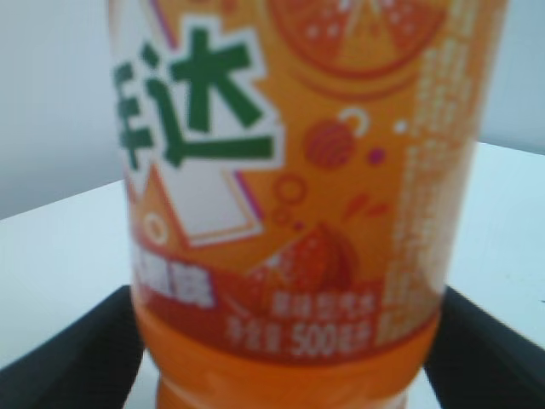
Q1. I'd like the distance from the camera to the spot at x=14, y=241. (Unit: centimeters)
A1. About 24.9 cm.

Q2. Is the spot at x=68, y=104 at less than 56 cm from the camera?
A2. yes

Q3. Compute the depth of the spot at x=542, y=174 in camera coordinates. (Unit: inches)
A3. Roughly 16.5 in.

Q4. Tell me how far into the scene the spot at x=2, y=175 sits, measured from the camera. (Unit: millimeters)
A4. It's 340 mm away.

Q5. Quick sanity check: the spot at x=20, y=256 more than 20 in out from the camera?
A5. no

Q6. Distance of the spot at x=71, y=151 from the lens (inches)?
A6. 15.2 in from the camera.

